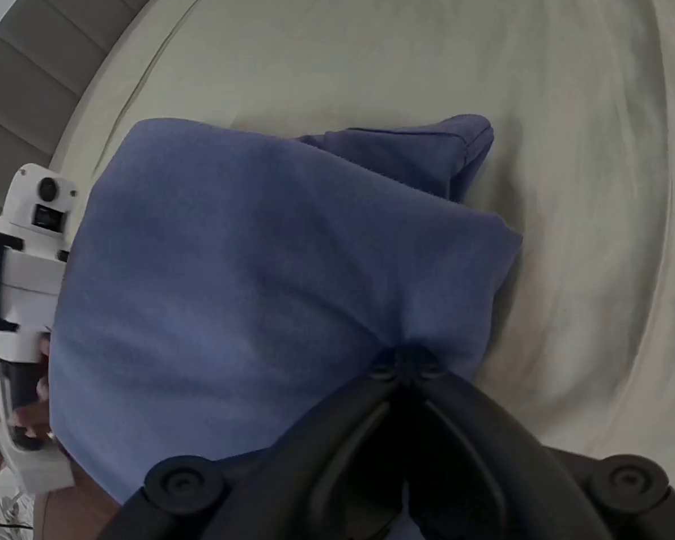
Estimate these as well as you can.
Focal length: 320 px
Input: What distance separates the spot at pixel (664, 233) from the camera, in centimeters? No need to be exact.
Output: 7 centimeters
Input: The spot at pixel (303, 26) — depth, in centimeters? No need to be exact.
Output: 17 centimeters
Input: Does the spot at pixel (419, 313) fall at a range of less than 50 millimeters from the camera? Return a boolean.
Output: False
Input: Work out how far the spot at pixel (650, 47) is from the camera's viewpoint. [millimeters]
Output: 71 millimeters
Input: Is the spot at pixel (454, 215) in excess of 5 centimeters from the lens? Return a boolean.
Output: True
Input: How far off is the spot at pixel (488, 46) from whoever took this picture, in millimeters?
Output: 111 millimeters
